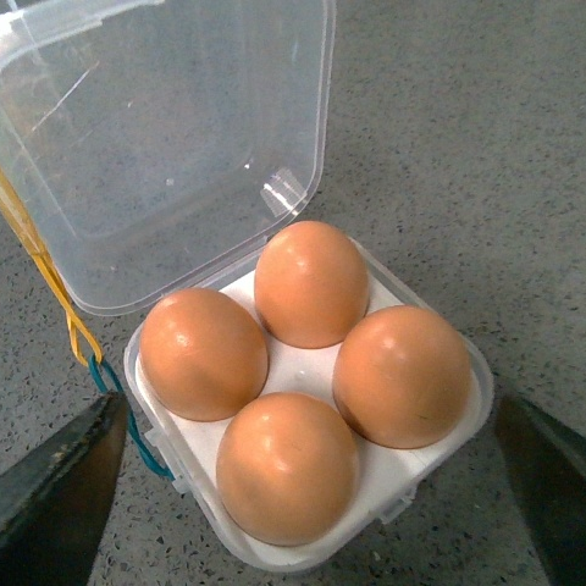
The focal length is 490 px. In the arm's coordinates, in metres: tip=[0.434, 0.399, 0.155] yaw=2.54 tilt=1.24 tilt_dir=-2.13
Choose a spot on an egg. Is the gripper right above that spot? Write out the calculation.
Egg: pixel (313, 274)
Where the gripper would land: (305, 469)
Gap right in the image ≈ 0.006 m
Gap up in the image ≈ 0.066 m
Image right, in the arm's axes = (cos(yaw), sin(yaw)) = (cos(2.54), sin(2.54)) = (-0.824, 0.566)
Image up, in the arm's axes = (-sin(yaw), cos(yaw)) = (-0.566, -0.824)
Move = gap right × image right + gap up × image up = 0.006 × (-0.824, 0.566) + 0.066 × (-0.566, -0.824) = (-0.042, -0.051) m
New position = tip + move = (0.434, 0.399) + (-0.042, -0.051) = (0.392, 0.348) m
Length of the move = √((-0.042)² + (-0.051)²) = 0.066 m
Lined up (within 0.02 m)? 0.066 ≥ 0.02, so no
